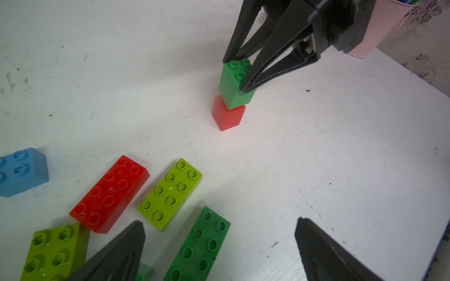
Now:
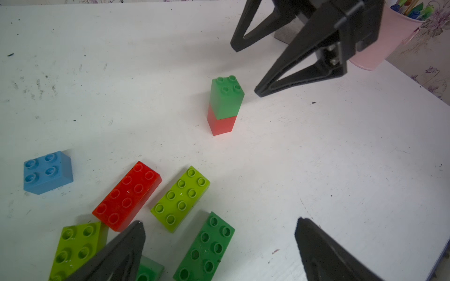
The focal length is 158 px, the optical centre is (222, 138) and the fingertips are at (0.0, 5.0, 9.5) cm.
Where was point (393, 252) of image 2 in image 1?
[395, 238]
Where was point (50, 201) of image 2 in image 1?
[21, 203]
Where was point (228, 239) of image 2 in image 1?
[224, 234]
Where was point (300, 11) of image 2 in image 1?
out of view
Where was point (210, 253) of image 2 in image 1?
[204, 251]
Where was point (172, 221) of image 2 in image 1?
[160, 218]
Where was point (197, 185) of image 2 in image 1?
[188, 178]
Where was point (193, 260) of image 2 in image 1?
[185, 260]
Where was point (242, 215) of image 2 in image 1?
[238, 207]
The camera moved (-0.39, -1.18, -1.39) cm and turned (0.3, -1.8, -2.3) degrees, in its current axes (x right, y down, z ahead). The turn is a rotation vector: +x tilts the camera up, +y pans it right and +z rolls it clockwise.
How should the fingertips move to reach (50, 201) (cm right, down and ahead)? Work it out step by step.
Same point in image 1: (21, 203)
Lens distortion: small
Without the rotation = (21, 203) rotated by (-0.3, 1.8, 2.3) degrees = (31, 194)
Shift in x = 31 - 50 = -19 px
Pixels from centre = 31 - 222 = -191 px
Depth = (focal length * move right - pixels from centre * move ahead) / shift = (158 * (-0.39) - (-191) * (-1.39)) / (-19) = (-61.62 - 265.49) / (-19) = -327.11 / (-19) = 17.2 cm
Right of the camera ~ -18.8 cm
Down from the camera ~ 6.4 cm
From the fingertips = (right, down, depth) - fingertips = (-18.8, 6.4, 17.2) - (0.0, 5.0, 9.5) = (-18.8, 1.4, 7.7) cm
Between the fingers? no
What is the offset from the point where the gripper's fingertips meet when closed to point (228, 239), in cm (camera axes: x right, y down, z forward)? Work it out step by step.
Same point in image 1: (224, 234)
Lens distortion: small
Without the rotation = (224, 234) rotated by (-0.3, 1.8, 2.3) degrees = (225, 235)
Shift in y = 235 - 239 = -4 px, too small to triangulate
Depth ~ 16.4 cm
Right of the camera ~ 0.6 cm
Down from the camera ~ 9.9 cm
From the fingertips = (right, down, depth) - fingertips = (0.6, 9.9, 16.4) - (0.0, 5.0, 9.5) = (0.6, 4.9, 6.9) cm
Between the fingers? no
